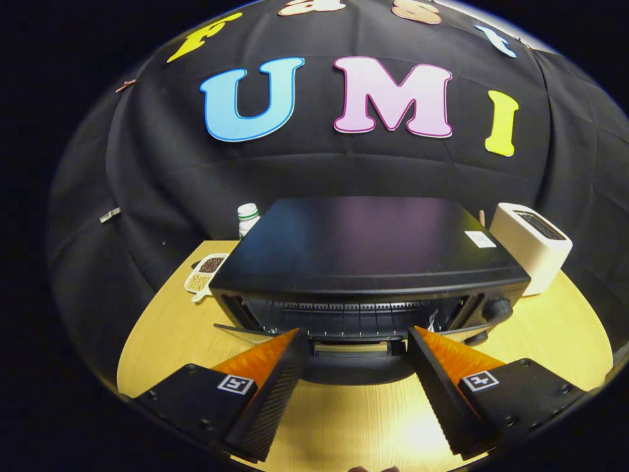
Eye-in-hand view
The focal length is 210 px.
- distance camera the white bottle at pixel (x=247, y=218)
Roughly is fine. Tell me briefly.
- Looking through the camera, the white bottle at pixel (x=247, y=218) is about 35 centimetres away.
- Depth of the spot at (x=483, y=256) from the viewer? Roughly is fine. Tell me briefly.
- The depth of the spot at (x=483, y=256) is 17 centimetres.
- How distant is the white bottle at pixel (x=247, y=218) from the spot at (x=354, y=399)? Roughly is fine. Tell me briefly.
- From the spot at (x=354, y=399) to the white bottle at pixel (x=247, y=218) it is 35 centimetres.
